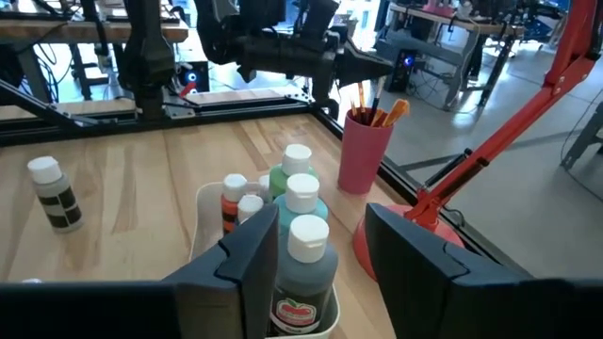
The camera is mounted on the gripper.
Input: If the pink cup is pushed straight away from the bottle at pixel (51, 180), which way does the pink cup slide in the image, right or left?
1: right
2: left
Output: 1
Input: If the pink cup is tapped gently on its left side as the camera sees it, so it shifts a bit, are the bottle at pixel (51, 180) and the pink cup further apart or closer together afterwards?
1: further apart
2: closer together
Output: 1
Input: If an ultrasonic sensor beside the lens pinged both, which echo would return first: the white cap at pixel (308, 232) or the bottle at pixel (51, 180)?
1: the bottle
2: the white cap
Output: 2
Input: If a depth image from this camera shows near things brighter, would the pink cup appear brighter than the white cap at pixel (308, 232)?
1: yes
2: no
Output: 2
